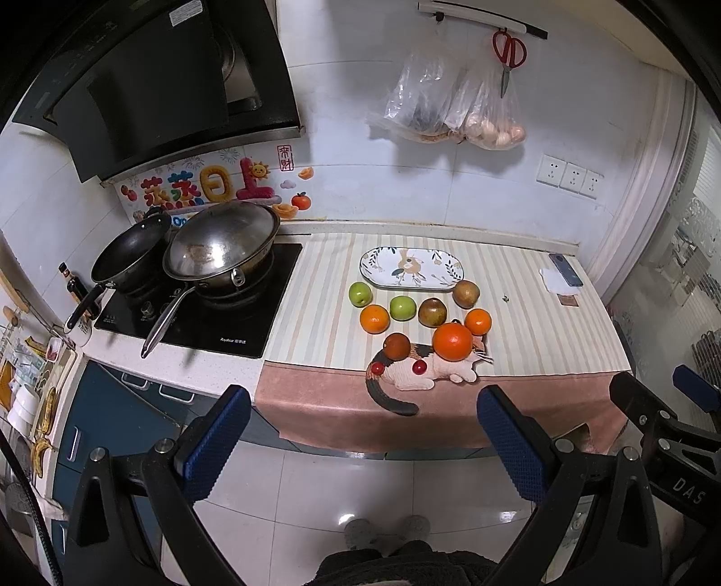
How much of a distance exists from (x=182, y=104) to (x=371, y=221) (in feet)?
2.053

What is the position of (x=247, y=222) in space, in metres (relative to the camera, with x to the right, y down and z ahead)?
(-0.288, -0.206, 0.616)

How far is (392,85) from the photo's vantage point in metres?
0.498

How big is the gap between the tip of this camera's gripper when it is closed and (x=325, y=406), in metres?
0.400

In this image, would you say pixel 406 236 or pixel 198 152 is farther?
pixel 406 236

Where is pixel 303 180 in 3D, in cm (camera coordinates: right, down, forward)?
(-17.5, -36.2, 72.5)

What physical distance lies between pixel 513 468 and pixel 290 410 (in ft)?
1.605

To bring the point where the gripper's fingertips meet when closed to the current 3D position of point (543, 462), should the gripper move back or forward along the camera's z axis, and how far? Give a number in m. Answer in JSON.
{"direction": "back", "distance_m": 0.070}

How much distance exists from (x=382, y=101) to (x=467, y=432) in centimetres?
78.4

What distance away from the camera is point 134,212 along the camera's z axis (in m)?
0.781

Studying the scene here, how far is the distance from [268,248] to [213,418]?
1.907 feet

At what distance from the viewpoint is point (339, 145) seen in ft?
2.093

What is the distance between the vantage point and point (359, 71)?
47.4 centimetres

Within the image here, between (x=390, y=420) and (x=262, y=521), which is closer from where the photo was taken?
(x=390, y=420)

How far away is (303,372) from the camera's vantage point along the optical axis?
0.539m

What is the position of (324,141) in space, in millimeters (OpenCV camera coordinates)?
(-103, -434, 631)

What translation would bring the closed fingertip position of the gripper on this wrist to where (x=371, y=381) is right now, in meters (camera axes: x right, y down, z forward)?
(0.015, 0.112, 0.395)

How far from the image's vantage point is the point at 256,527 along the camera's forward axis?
0.846 meters

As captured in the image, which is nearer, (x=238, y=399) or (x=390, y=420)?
(x=238, y=399)

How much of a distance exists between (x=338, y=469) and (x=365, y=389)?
0.774 m

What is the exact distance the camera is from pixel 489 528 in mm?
820

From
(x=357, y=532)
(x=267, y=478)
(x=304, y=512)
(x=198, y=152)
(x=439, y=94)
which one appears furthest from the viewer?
(x=267, y=478)

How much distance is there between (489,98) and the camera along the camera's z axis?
43.7 cm

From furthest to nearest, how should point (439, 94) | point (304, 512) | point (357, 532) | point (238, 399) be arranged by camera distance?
point (304, 512) > point (357, 532) > point (439, 94) > point (238, 399)

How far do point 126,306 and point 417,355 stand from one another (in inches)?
35.24

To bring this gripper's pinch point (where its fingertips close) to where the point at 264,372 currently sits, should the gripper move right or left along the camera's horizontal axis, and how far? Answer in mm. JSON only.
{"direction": "left", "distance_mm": 206}

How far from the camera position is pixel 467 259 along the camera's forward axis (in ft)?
2.510
